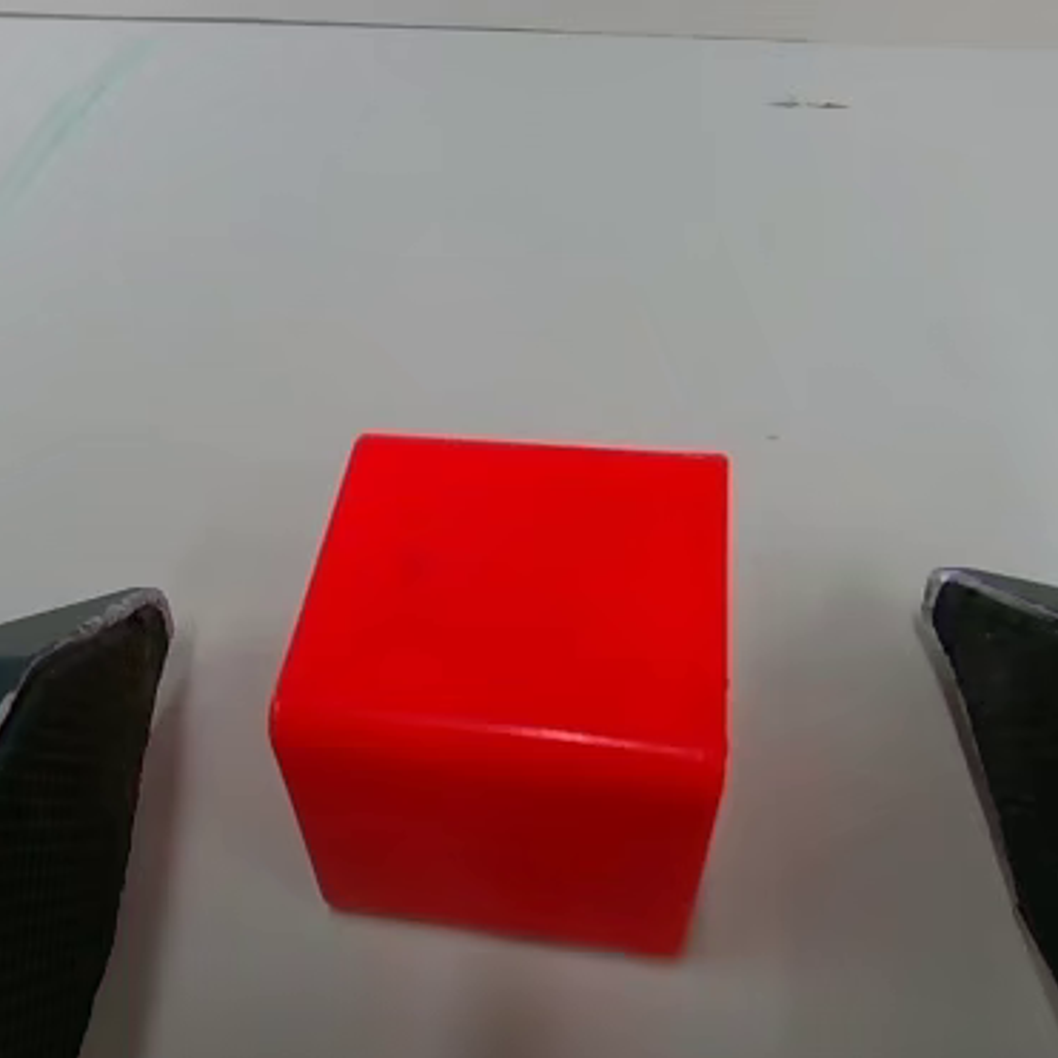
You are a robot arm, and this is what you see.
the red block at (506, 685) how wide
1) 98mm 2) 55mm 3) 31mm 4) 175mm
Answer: 3
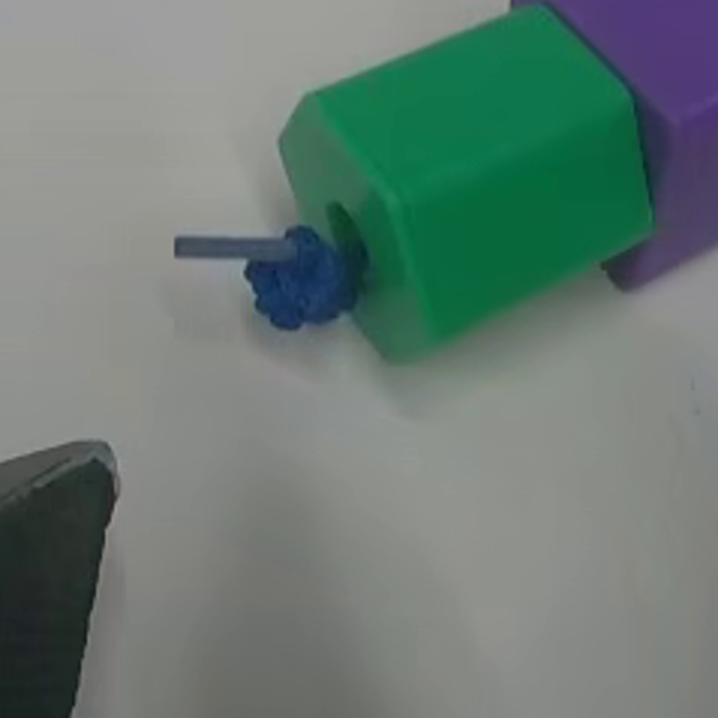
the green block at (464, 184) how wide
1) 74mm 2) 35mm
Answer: 2
